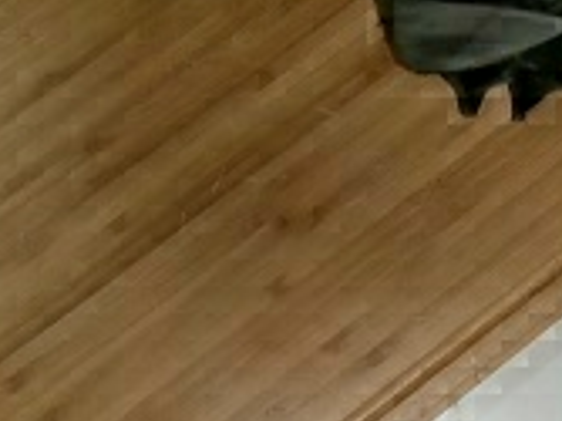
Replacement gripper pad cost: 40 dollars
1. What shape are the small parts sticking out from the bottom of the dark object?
They are short, tapered prongs, a bit like teeth.
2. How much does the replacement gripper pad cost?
The replacement gripper pad costs 40 dollars.
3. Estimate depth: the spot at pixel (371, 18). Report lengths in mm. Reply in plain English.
The picture puts the spot at pixel (371, 18) at a depth of 485 millimetres.
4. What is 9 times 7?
63
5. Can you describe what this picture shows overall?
A brown wooden surface with diagonal grain fills most of the view, with a groove running near its lower right edge. A dark gripper part reaches in at the top right, and a pale area shows in the bottom right corner.
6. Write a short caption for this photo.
Robot gripper above a wooden surface
